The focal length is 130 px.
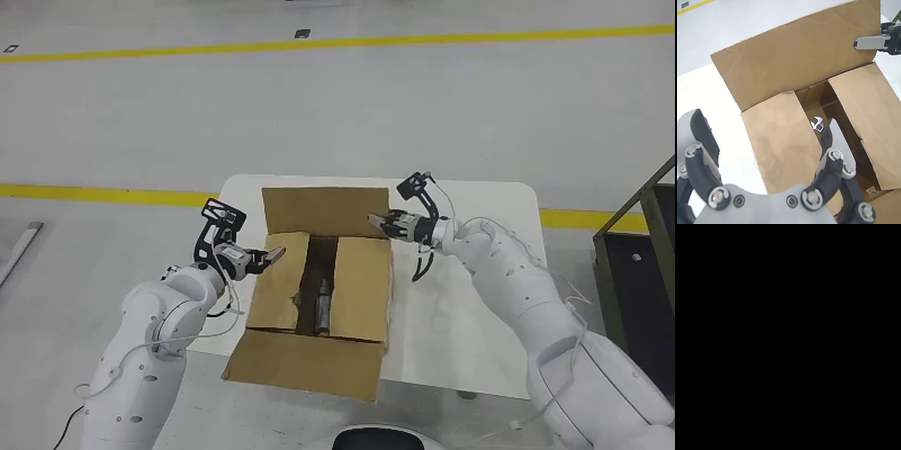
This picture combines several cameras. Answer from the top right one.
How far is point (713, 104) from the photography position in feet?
1.39

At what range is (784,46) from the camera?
0.21 m

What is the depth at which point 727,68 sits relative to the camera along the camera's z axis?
202 millimetres

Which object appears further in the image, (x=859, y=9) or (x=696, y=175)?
(x=859, y=9)

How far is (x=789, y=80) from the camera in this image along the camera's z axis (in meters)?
0.26

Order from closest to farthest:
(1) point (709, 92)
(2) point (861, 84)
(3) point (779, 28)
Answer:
(3) point (779, 28)
(2) point (861, 84)
(1) point (709, 92)

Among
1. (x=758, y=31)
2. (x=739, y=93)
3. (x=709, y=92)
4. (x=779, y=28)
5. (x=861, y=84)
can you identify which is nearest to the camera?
(x=779, y=28)

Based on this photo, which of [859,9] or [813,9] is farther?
[813,9]

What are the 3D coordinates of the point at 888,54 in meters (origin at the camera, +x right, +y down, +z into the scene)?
(0.390, -0.229, 0.534)

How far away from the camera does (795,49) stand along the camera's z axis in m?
0.23

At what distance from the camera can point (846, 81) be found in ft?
0.94

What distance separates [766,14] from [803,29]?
162.3cm

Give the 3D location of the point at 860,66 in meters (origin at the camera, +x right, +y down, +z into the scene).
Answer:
(0.159, -0.101, 0.303)

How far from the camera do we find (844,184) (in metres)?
0.09

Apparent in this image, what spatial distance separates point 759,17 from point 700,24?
2.490ft

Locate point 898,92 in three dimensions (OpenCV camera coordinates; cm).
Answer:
(38.6, -7.0, 48.5)

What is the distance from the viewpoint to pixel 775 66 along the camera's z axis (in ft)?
0.76

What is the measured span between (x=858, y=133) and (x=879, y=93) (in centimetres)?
9.9

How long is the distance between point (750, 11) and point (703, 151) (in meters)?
1.92

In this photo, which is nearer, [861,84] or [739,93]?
[739,93]

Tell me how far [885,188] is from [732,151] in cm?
38.2

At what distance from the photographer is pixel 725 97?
437 mm

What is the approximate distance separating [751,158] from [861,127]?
0.31 meters
